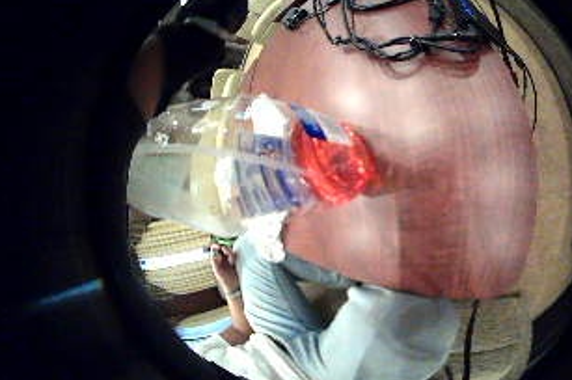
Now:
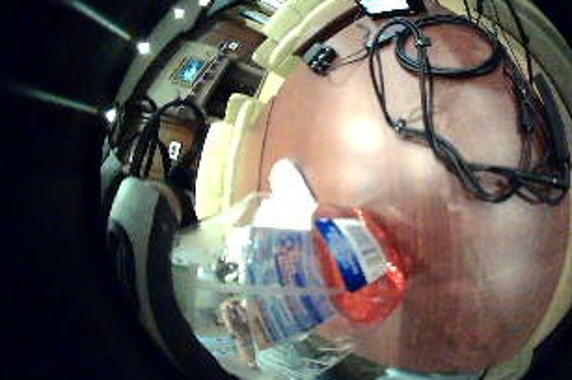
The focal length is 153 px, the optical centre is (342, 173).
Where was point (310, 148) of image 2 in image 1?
[283, 81]
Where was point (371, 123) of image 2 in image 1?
[325, 51]
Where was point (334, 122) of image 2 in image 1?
[300, 58]
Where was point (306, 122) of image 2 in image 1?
[281, 65]
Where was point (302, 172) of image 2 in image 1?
[278, 100]
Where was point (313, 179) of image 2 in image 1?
[285, 101]
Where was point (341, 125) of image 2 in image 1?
[305, 58]
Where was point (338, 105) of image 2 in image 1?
[304, 46]
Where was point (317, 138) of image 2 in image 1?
[289, 73]
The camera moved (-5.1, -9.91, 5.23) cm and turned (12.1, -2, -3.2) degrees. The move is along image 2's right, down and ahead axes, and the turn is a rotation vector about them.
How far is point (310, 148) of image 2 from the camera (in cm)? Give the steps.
Match in image 1: (283, 81)
Lens distortion: too large to triangulate
Depth by eye ≈ 27.2 cm
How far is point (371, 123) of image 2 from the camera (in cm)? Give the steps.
Match in image 1: (325, 51)
Lens distortion: too large to triangulate
Depth by eye ≈ 19.6 cm
